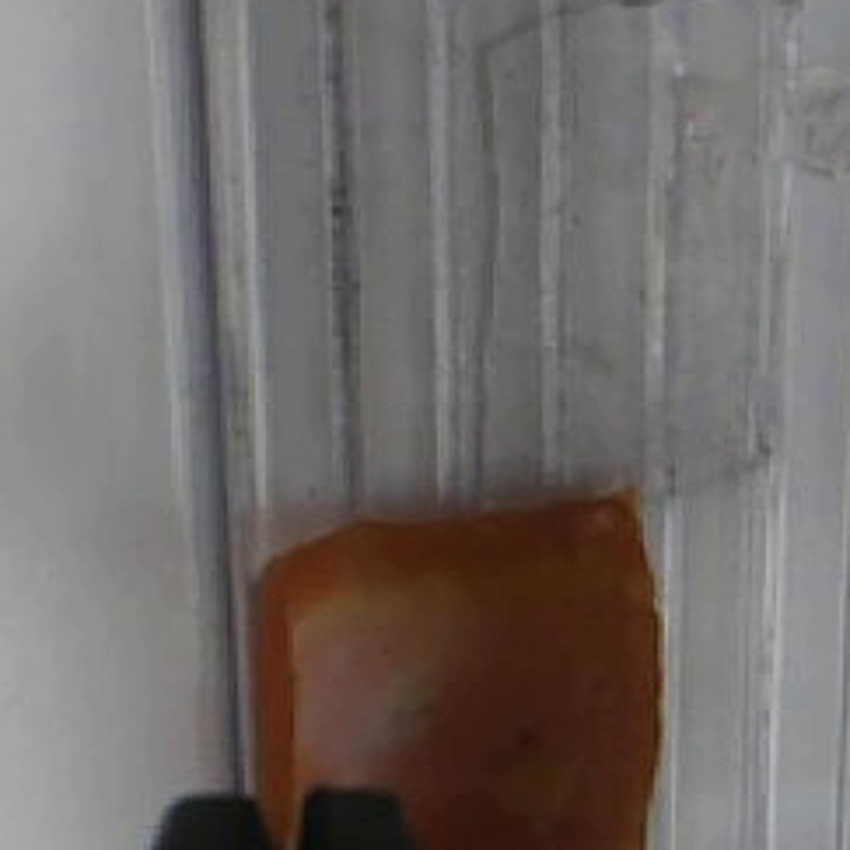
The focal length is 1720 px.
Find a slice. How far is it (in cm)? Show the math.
Location: (459, 666)
Opposite edges: (256, 710), (658, 690)
Apparent size = sqrt((658 - 256)**2 + (710 - 690)**2) = 402 px
True size ~ 4.2 cm
Distance from the camera = focal length * true size / apparent size = 1720 * 4.2 / 402 = 18.0 cm
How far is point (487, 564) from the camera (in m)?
0.178
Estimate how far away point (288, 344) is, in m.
0.174
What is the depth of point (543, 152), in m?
0.171
